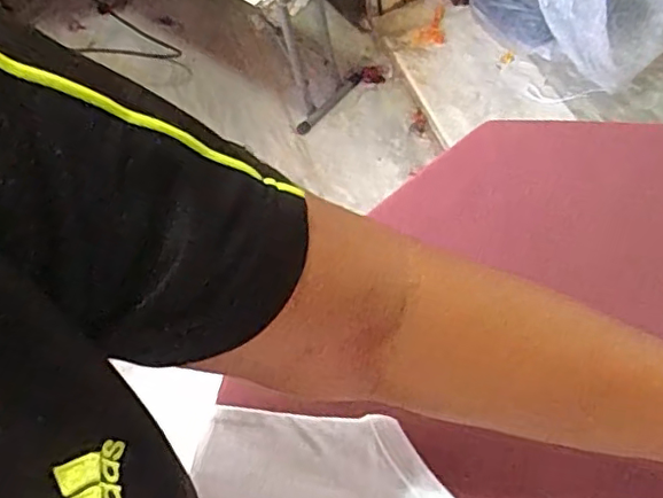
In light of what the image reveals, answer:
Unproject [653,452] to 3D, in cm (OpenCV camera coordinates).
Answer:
(14.2, 9.0, 26.9)

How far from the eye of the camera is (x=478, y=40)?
1624mm

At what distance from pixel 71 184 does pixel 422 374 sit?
165 millimetres

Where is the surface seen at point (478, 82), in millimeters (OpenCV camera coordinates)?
(388, -434, 1624)

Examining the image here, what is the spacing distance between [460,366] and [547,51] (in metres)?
1.36

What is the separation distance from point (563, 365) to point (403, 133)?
4.358ft

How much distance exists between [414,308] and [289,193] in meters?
0.08

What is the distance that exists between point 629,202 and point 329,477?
0.26 m

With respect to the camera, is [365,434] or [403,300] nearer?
[403,300]

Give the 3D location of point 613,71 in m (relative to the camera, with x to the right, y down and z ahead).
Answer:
(0.625, -0.391, 1.351)

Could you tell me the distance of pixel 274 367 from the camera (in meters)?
0.26

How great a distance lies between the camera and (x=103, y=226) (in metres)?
0.18

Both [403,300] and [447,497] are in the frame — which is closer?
[403,300]

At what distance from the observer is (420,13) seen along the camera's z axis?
1703mm

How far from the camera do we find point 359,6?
1.72 metres

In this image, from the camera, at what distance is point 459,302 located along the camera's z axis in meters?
0.27

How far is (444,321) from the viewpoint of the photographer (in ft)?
0.90

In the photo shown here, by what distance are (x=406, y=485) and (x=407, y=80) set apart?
4.528 ft

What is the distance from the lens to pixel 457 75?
64.97 inches

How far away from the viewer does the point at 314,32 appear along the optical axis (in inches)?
66.01
